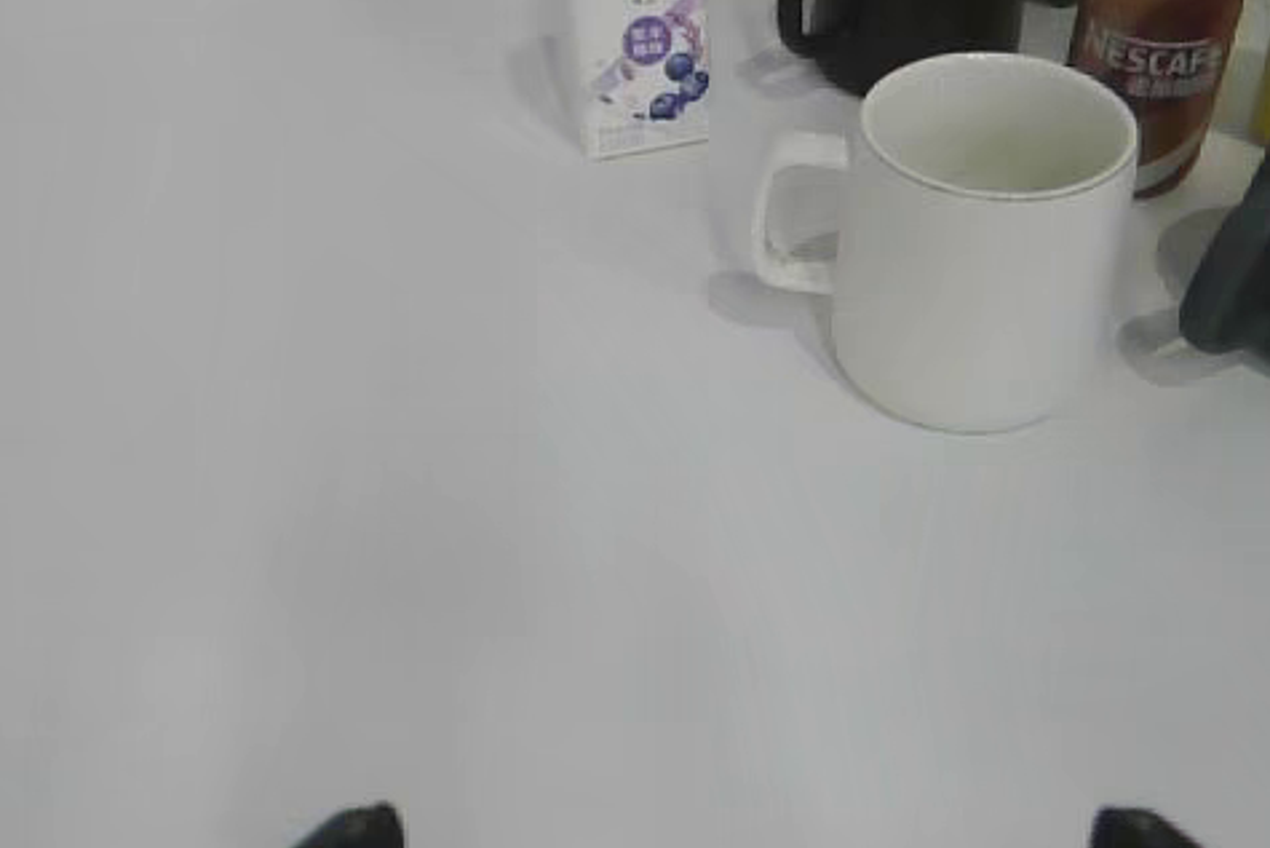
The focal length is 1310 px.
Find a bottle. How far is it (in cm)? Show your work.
Pixel: (1156, 17)
Edge pixels: (1070, 50), (1219, 80)
Apparent span = √((1219 - 1070)² + (80 - 50)²) = 152 px
Actual span ≈ 5.4 cm
Depth = focal length · actual span / apparent span = 1310 · 5.4 / 152 = 46.5 cm
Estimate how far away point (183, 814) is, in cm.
33.2
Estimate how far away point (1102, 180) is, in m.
0.37
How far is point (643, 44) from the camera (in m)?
0.50
